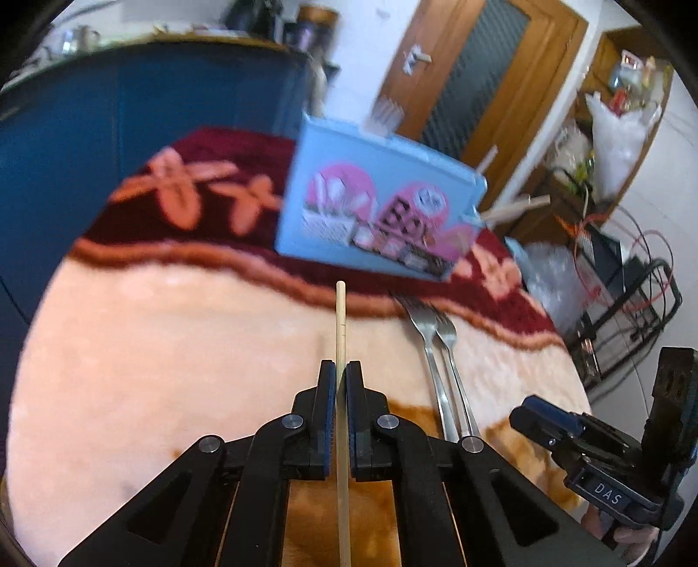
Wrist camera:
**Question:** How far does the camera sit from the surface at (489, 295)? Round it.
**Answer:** 29 centimetres

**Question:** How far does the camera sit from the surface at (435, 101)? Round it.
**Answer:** 104 centimetres

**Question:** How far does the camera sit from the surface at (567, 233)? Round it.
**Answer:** 46 centimetres

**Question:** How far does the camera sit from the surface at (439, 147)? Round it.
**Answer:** 122 centimetres

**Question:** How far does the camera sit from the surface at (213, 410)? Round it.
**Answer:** 12 centimetres

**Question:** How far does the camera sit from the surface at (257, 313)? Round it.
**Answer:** 17 centimetres

